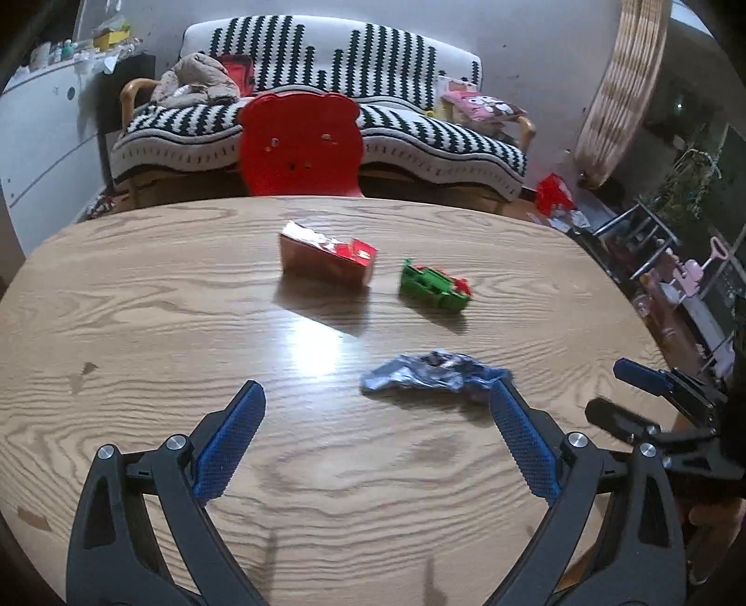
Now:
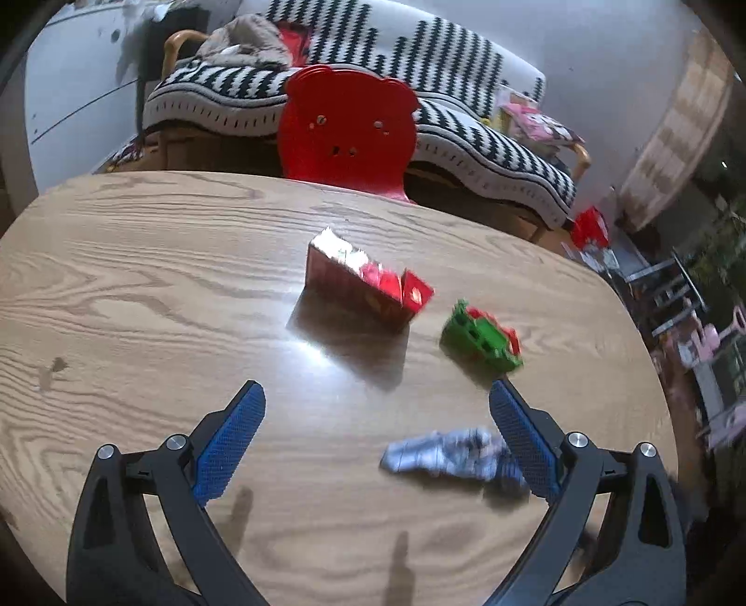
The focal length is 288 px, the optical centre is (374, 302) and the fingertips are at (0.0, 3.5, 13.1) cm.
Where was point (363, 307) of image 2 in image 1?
[329, 275]
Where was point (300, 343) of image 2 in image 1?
[285, 311]
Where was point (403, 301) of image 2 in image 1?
[354, 259]
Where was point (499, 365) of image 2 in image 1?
[451, 306]
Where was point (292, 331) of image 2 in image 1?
[277, 304]
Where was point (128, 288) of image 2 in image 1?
[141, 299]
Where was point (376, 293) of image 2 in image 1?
[334, 259]
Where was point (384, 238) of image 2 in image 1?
[342, 228]
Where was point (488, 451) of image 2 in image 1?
[448, 364]
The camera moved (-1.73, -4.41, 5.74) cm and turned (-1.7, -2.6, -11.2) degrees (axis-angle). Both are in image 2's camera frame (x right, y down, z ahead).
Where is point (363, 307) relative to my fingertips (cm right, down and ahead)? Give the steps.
Match in image 1: (329, 275)
Lens distortion: small
Corrected for the turn = (329, 275) rotated by (1.7, 2.6, 11.2) degrees = (349, 260)
Parallax in y = 260 - 307 = -47 px
Pixels from centre = 260 - 302 = -42 px
Depth = (focal length * move down - pixels from centre * move ahead) / parallax = (288 * (-4.41) - (-42) * 5.74) / (-47) = (-1270.08 - (-241.08)) / (-47) = -1029 / (-47) = 21.9 cm
Right of the camera = (x - centre x) * depth / focal length = (363 - 374) * 21.9 / 288 = -0.8 cm
Down from the camera = (y - centre y) * depth / focal length = (307 - 302) * 21.9 / 288 = 0.4 cm
From the fingertips = (right, down, depth) - fingertips = (-0.8, 0.4, 21.9) - (0.0, 3.5, 13.1) = (-0.8, -3.1, 8.8) cm
If I closed now, would that point be between the fingertips? no
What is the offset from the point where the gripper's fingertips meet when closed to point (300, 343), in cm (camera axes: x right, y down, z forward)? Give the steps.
Match in image 1: (285, 311)
Lens distortion: small
Corrected for the turn = (285, 311) rotated by (1.7, 2.6, 11.2) degrees = (300, 286)
Parallax in y = 286 - 343 = -57 px
Pixels from centre = 286 - 302 = -16 px
Depth = (focal length * move down - pixels from centre * move ahead) / parallax = (288 * (-4.41) - (-16) * 5.74) / (-57) = (-1270.08 - (-91.84)) / (-57) = -1178.24 / (-57) = 20.7 cm
Right of the camera ~ -5.5 cm
Down from the camera ~ 3.0 cm
From the fingertips = (right, down, depth) - fingertips = (-5.5, 3.0, 20.7) - (0.0, 3.5, 13.1) = (-5.5, -0.5, 7.6) cm
If I closed now, would that point be between the fingertips? no
